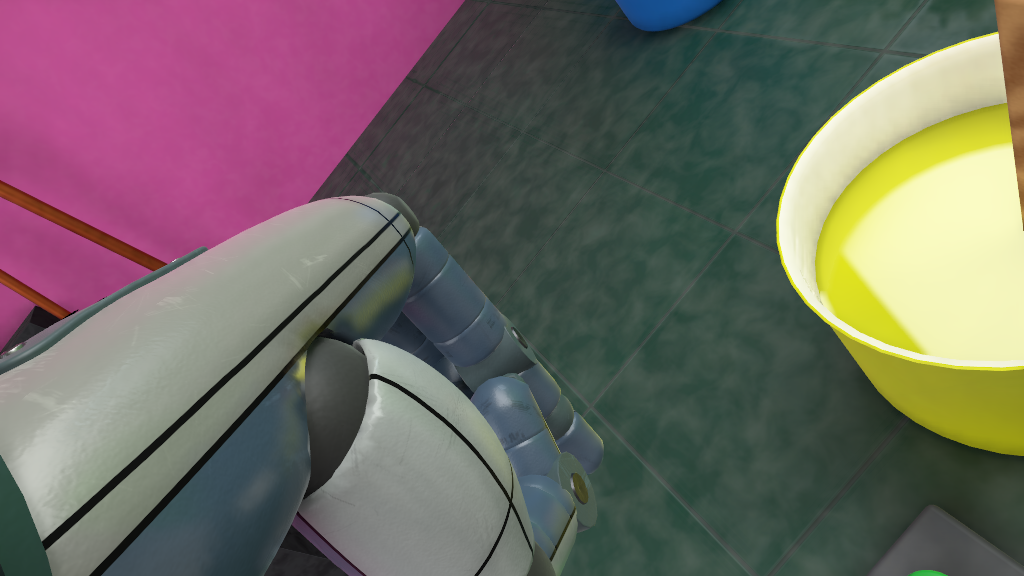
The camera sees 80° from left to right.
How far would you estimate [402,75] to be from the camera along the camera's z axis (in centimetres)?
185.4

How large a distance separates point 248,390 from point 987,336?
510 millimetres

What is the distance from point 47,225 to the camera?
5.252ft

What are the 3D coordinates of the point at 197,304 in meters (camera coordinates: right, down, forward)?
(-0.038, 0.002, 0.074)

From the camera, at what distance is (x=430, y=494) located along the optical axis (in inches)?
3.25

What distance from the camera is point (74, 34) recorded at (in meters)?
1.462

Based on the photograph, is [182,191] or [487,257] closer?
[487,257]

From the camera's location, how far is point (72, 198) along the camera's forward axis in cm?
160.1

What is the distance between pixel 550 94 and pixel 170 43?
3.409ft

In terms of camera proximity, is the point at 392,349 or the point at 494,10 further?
the point at 494,10

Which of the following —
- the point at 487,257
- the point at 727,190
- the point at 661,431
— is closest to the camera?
the point at 661,431

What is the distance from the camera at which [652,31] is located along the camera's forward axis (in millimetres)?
1065

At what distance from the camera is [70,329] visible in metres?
0.070

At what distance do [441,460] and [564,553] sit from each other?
0.047 metres

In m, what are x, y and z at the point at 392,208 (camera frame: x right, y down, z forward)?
(-0.024, -0.016, 0.125)

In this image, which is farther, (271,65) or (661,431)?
(271,65)

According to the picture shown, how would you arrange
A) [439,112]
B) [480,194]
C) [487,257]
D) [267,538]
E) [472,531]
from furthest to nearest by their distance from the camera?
[439,112]
[480,194]
[487,257]
[472,531]
[267,538]

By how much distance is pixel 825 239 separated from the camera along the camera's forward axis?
541 mm

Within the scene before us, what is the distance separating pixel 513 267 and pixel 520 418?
0.879 metres

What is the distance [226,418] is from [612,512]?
67.6 cm

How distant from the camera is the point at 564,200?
3.302ft

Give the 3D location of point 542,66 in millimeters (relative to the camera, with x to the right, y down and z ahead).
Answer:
(63, -459, 1269)

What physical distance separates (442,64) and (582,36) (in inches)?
20.70
